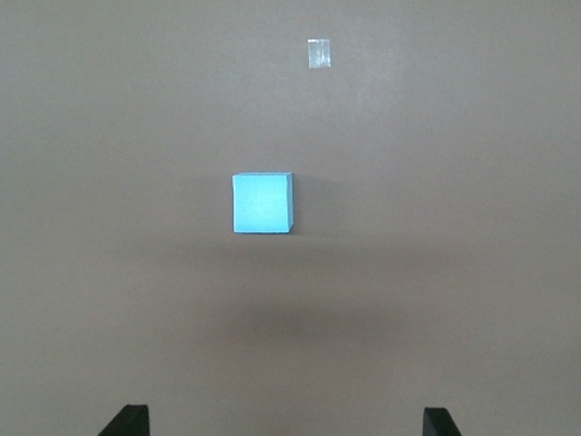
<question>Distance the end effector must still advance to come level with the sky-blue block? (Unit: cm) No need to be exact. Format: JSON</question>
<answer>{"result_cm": 34}</answer>
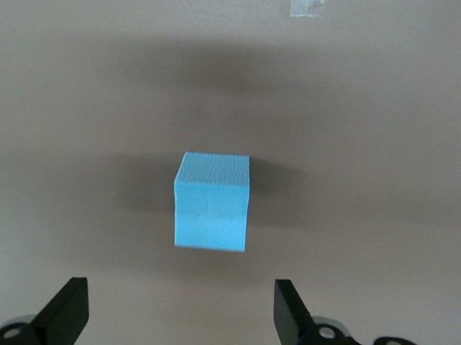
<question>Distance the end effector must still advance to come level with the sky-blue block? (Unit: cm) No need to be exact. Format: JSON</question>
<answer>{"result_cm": 9}</answer>
